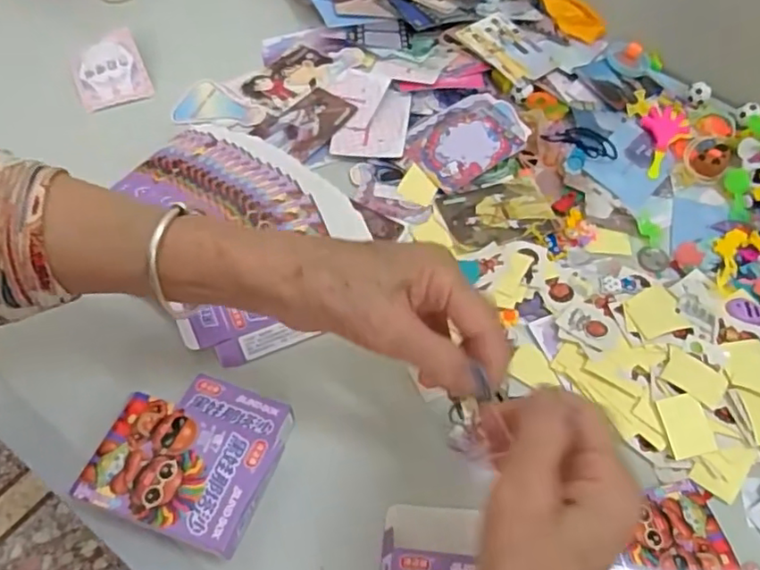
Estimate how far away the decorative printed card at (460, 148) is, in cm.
51.6
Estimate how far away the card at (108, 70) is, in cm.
53.8
